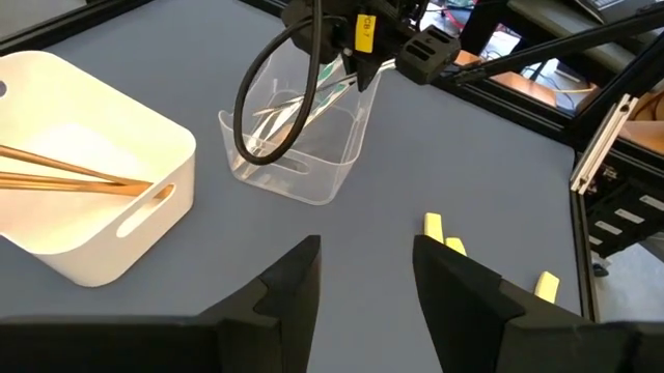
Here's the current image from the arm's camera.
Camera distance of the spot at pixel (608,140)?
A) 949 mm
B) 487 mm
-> B) 487 mm
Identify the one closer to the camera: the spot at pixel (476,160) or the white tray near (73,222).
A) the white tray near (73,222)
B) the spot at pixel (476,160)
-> A) the white tray near (73,222)
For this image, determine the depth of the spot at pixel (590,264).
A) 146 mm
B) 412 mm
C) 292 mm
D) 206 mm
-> B) 412 mm
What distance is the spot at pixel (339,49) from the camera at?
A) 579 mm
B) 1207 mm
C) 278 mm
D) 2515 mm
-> C) 278 mm
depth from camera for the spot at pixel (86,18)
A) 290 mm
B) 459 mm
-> B) 459 mm
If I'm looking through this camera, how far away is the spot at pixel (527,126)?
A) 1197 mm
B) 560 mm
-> B) 560 mm
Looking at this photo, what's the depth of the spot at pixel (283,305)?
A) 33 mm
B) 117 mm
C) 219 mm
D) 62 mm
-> D) 62 mm
